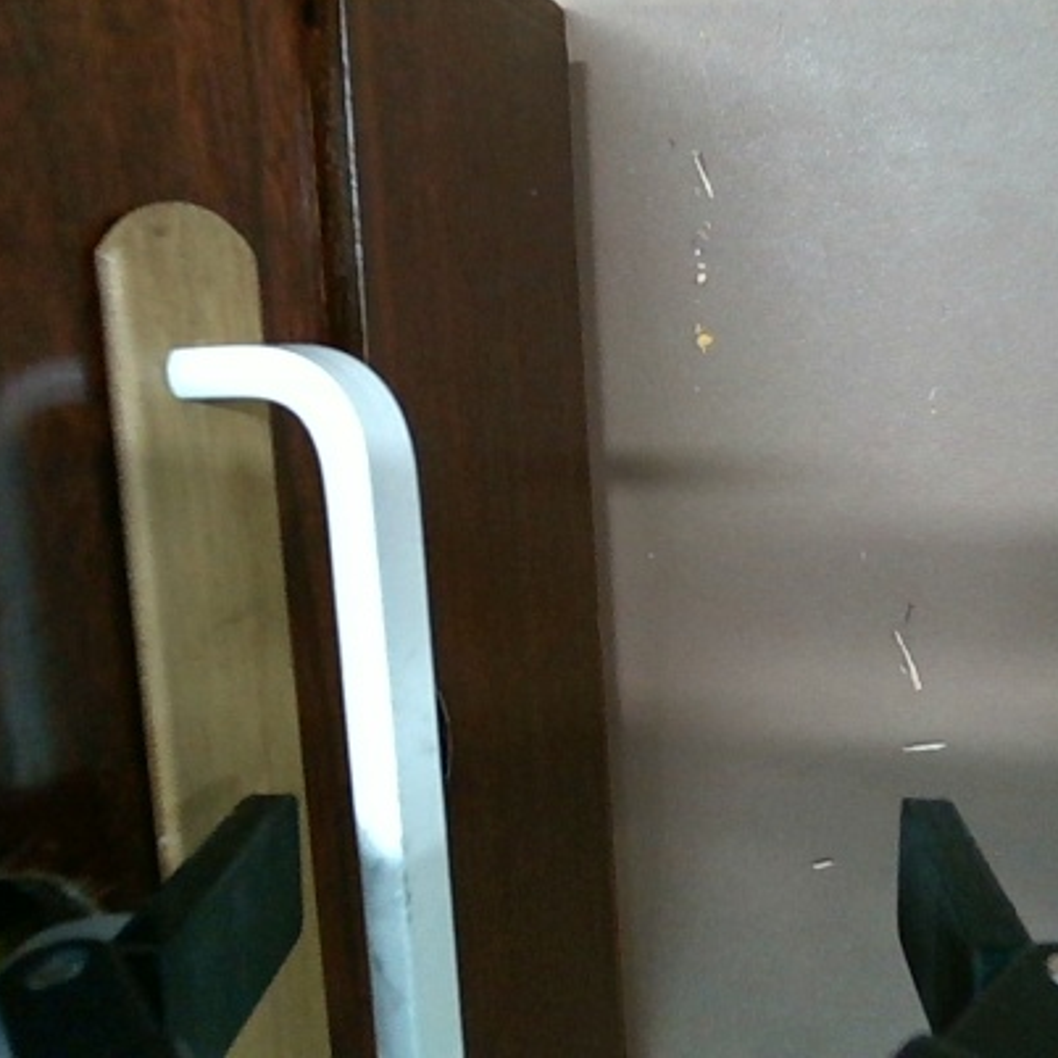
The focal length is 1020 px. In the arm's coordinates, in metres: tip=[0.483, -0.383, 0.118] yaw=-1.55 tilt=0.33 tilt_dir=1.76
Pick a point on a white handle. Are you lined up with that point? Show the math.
White handle: pixel (346, 406)
Where the gripper would land: (775, 595)
Offset right in the picture ~ -0.025 m
Offset up in the picture ~ 0.070 m
Picture right, in the arm's axes = (cos(yaw), sin(yaw)) = (cos(-1.55), sin(-1.55)) = (0.021, -1.000)
Picture up, in the arm's axes = (-sin(yaw), cos(yaw)) = (1.000, 0.021)
Move = offset right * picture right + offset up * picture up = -0.025 * (0.021, -1.000) + 0.070 * (1.000, 0.021) = (0.069, 0.026) m
New position = tip + move = (0.483, -0.383) + (0.069, 0.026) = (0.552, -0.357) m
Length of the move = sqrt(0.069**2 + 0.026**2) = 0.074 m
Lined up (within 0.02 m)? 0.074 >= 0.02, so no
